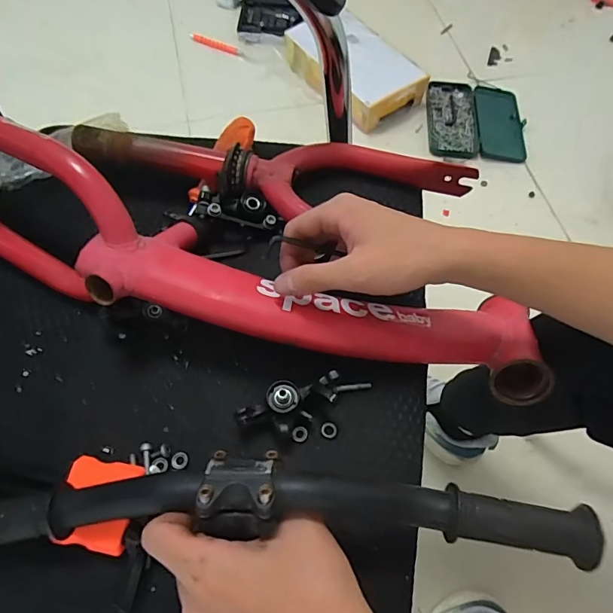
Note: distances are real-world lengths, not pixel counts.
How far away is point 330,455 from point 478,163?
979 mm

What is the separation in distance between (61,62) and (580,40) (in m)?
1.465

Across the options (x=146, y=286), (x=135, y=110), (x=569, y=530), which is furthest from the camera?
(x=135, y=110)

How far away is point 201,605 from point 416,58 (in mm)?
1516

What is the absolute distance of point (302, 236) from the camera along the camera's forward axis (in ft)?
1.065

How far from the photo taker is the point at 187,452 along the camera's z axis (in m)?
0.330

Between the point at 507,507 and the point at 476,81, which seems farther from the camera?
the point at 476,81

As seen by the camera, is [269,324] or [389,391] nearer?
[269,324]

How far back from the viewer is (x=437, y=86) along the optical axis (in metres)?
1.163

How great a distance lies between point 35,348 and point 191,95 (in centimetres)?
100.8

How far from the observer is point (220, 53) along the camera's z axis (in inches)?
48.21

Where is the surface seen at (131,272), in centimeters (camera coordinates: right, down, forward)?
(-12.6, -2.5, 31.5)

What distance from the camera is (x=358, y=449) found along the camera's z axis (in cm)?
33.3

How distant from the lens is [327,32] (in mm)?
365

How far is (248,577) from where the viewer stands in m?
0.212

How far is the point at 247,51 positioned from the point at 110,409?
1152 millimetres

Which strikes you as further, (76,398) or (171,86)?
(171,86)

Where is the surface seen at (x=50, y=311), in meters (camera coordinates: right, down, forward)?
(-0.223, 0.004, 0.380)

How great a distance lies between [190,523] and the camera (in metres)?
0.242

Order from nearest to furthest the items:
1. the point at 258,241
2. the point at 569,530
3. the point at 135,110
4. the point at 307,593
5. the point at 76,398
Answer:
the point at 307,593
the point at 569,530
the point at 76,398
the point at 258,241
the point at 135,110

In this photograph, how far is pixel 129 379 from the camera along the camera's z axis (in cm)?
35.7

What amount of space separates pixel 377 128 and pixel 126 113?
2.228ft

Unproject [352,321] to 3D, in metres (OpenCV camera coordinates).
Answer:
(0.035, 0.012, 0.328)
